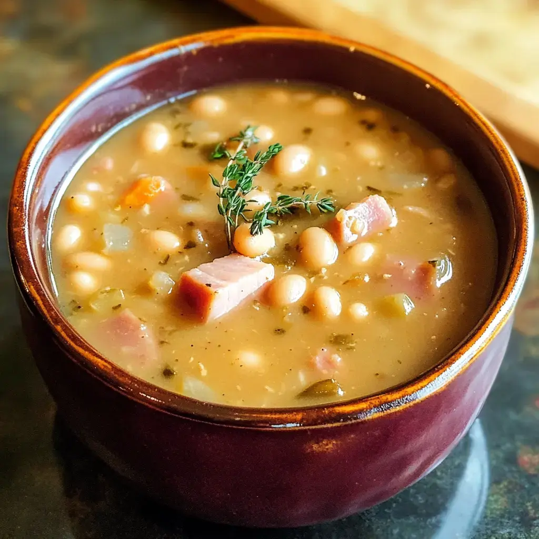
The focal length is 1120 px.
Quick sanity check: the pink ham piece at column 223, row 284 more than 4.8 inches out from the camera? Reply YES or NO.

YES

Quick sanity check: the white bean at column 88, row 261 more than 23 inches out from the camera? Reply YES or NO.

NO

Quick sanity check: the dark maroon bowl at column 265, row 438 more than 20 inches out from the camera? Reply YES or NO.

NO

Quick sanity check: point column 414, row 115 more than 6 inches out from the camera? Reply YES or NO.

YES

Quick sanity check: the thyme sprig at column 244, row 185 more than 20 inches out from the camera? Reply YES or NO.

NO

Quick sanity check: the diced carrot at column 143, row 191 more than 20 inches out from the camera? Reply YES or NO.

NO

